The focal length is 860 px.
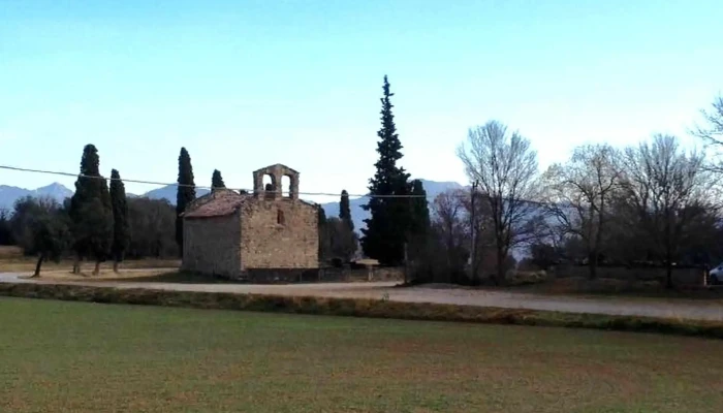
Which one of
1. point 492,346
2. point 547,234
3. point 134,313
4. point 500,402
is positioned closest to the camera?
point 500,402

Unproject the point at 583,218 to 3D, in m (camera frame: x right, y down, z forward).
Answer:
(14.53, 0.78, 56.53)

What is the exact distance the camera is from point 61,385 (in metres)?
13.5

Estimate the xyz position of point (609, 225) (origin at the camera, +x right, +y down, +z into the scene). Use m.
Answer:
(14.55, 1.12, 50.47)

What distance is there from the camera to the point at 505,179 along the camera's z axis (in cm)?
5275

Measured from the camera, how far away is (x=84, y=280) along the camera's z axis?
55562mm

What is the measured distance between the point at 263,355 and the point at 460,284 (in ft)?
103

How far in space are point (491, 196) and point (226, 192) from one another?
77.6ft

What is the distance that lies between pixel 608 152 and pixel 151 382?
46.9 m

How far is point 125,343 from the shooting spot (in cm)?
2103

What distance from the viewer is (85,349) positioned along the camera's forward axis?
1938cm

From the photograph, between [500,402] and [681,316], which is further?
[681,316]

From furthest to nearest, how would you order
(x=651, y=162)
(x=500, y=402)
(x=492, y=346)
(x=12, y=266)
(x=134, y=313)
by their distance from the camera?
(x=12, y=266), (x=651, y=162), (x=134, y=313), (x=492, y=346), (x=500, y=402)

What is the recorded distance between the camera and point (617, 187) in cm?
5019

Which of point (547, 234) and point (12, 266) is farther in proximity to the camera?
point (12, 266)

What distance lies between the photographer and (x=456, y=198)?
70.1 m

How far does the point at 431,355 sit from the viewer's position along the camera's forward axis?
61.2 ft

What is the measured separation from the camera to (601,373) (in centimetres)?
1599

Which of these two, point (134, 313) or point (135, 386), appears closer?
point (135, 386)

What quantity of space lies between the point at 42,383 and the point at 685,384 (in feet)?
34.8

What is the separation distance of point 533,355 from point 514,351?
33.7 inches

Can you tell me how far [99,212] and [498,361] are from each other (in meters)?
52.0

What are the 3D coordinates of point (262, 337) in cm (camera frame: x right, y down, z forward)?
(-263, 348, 2297)
